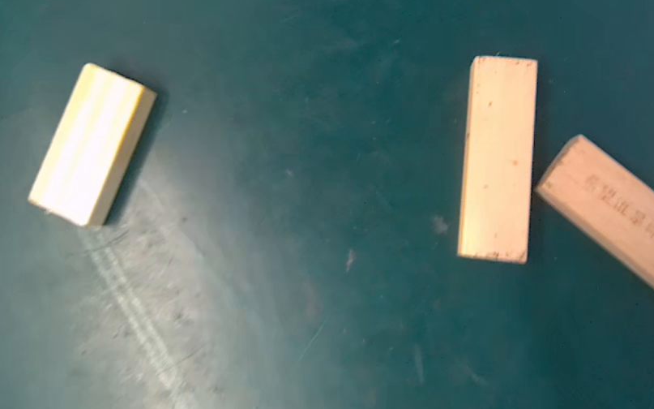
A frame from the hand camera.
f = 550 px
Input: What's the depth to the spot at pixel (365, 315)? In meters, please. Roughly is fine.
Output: It's 0.23 m away.
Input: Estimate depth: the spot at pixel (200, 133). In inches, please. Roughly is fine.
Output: I'd estimate 9 in.
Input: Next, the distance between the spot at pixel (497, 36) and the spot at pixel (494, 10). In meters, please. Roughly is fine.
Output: Best guess: 0.01 m.
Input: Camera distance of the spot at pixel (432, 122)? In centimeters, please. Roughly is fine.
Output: I'd say 23 cm.
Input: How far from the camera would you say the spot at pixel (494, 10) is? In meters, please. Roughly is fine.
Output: Estimated at 0.23 m.
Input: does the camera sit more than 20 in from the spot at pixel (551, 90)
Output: No.
